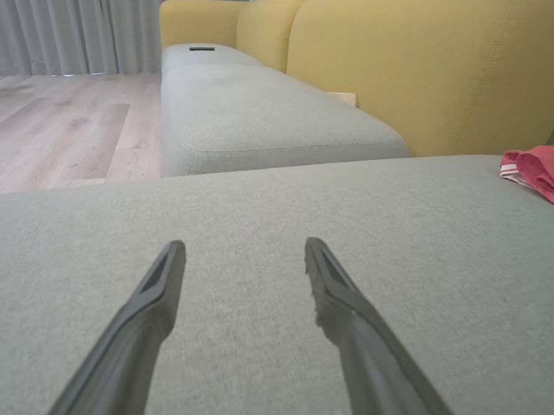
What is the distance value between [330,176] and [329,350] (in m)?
0.269

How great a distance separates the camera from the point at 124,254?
246 mm

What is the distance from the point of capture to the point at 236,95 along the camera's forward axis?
2.795 ft

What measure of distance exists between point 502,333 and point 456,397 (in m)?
0.071

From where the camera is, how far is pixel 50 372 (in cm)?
15.8

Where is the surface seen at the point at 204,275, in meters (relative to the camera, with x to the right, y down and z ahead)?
(-0.057, 0.054, 0.235)

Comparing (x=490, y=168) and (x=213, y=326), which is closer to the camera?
(x=213, y=326)

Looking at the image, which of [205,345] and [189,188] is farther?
[189,188]

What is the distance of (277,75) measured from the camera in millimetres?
1251

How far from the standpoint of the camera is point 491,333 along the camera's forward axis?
0.221m

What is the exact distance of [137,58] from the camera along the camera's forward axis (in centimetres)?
319.8

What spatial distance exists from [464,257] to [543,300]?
0.063m

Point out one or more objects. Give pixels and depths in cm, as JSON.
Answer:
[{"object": "yellow backrest", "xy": [436, 66], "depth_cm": 73.1}]

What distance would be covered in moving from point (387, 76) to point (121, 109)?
1803mm

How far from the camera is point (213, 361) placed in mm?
178

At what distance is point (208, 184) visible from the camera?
0.385 metres

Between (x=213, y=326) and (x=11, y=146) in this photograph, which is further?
(x=11, y=146)

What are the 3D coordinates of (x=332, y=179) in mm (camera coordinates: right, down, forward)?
(73, -37, 416)
